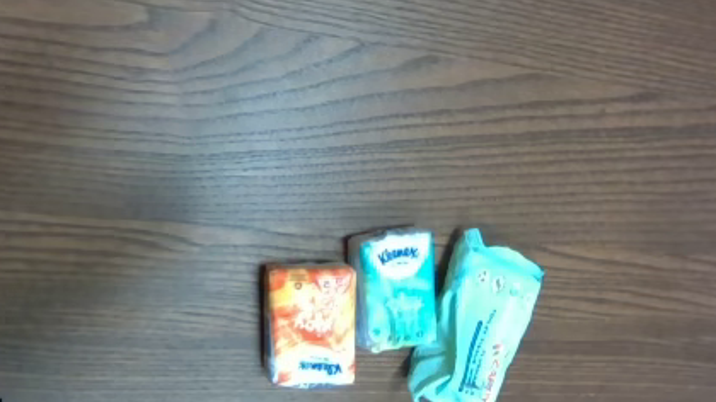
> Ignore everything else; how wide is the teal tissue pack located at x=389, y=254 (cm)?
5 centimeters
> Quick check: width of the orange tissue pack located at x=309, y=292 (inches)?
2 inches
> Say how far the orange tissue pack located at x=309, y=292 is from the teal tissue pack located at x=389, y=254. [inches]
2 inches
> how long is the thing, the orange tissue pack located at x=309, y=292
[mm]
76 millimeters
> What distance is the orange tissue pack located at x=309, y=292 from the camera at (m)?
0.33 meters
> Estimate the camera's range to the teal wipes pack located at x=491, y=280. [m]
0.37 meters
